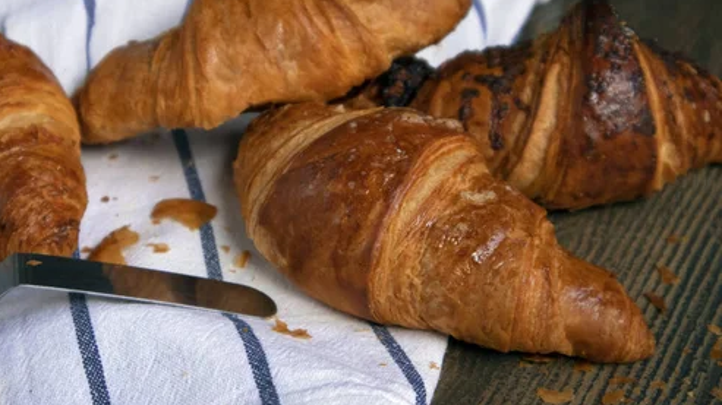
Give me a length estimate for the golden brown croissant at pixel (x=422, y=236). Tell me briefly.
close to 140 mm

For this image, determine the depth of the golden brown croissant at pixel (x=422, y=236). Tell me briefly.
About 446 mm from the camera.

